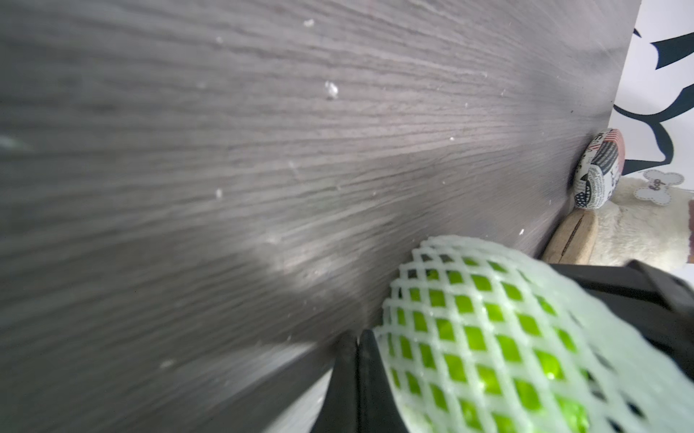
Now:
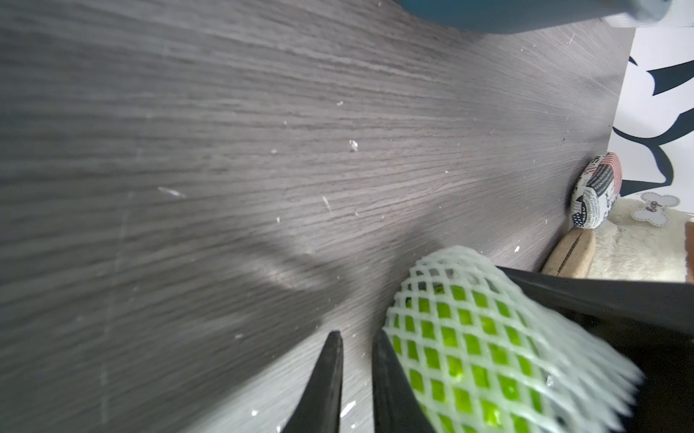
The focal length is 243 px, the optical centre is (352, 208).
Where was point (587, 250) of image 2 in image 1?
[590, 232]
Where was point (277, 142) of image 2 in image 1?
[207, 71]
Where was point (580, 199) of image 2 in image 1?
[585, 178]
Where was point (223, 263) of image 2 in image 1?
[129, 260]
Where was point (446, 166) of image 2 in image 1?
[452, 131]
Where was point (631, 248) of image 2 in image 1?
[633, 228]
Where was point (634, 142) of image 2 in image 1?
[635, 119]
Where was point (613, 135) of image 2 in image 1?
[613, 113]
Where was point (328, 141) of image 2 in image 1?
[293, 80]
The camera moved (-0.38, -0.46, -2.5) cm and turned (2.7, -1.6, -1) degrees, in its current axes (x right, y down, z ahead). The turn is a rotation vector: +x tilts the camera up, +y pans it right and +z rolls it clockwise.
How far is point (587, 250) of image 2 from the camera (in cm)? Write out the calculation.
Same point in image 1: (590, 232)
Lens distortion: small
Corrected for the turn = (590, 232) rotated by (-2.7, 1.6, 1) degrees = (605, 249)
Parallax in x = 605 - 587 = 18 px
Pixels from centre = 605 - 352 = 253 px
Depth = (focal length * move right - pixels from centre * move ahead) / parallax = (243 * (-0.38) - 253 * (-2.5)) / 18 = (-92.34 - (-632.5)) / 18 = 540.16 / 18 = 30.0 cm
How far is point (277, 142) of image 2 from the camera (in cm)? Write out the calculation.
Same point in image 1: (207, 71)
Lens distortion: small, but non-square pixels can throw off triangulation
Depth ~ 7.5 cm
